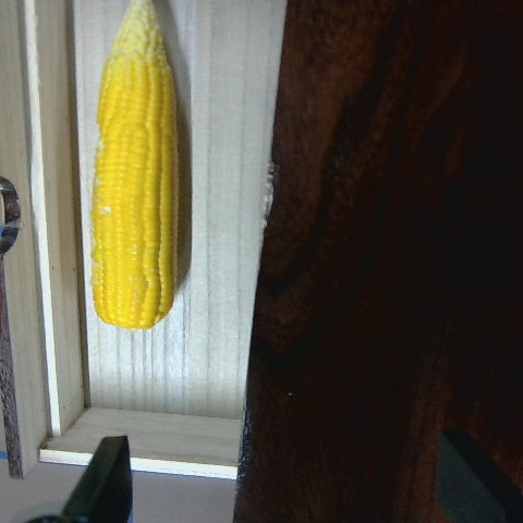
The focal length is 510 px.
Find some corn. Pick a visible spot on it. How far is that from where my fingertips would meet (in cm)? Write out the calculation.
Where the fingertips would meet: pixel (279, 444), depth ≈ 16.0 cm
Corn: pixel (134, 195), depth ≈ 27.3 cm
Ahead = object depth − fingertip depth = 27.3 − 16.0 = 11.3 cm
Right of the fingertips ≈ -7.0 cm
Down from the fingertips ≈ -9.4 cm
Total distance = √(ahead² + right² + down²) = √(11.3² + (-7.0)² + (-9.4)²) = 16.3 cm
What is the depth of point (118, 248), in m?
0.28
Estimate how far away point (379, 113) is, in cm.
21.6
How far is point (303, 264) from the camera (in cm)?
23.5
